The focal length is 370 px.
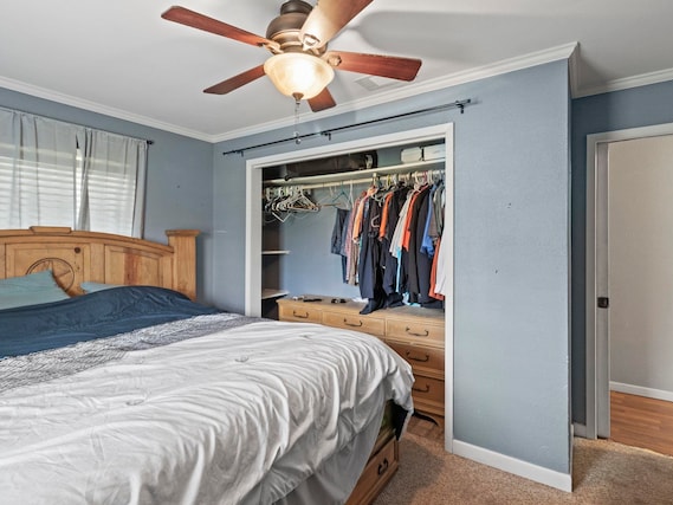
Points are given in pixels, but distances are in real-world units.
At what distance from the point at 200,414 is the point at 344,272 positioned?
8.24 ft

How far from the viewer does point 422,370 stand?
8.91 feet

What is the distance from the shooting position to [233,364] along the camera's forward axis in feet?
4.58

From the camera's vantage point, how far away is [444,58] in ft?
6.81

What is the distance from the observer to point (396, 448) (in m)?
2.07

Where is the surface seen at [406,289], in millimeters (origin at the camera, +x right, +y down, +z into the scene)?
(542, 285, 2840)

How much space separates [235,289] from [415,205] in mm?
1901

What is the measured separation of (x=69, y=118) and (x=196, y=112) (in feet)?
2.90

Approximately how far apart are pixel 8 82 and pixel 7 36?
2.19 ft

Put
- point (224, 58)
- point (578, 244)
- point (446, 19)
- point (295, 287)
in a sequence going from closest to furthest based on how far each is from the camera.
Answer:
point (446, 19), point (224, 58), point (578, 244), point (295, 287)

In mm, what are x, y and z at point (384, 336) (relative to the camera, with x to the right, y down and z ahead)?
(388, 671, 2925)

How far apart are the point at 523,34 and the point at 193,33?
1648 mm

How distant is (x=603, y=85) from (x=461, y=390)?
216cm

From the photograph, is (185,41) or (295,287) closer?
(185,41)

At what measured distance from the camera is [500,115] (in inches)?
84.5

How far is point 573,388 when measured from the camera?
2485 mm

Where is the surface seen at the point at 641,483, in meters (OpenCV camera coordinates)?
(1.66, 1.25, 1.98)

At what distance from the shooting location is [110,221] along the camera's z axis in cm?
290

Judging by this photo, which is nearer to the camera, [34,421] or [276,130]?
[34,421]

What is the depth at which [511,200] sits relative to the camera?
210cm

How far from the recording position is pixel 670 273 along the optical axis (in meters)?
3.07

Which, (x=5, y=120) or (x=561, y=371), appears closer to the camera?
(x=561, y=371)

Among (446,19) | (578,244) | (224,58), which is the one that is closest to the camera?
(446,19)
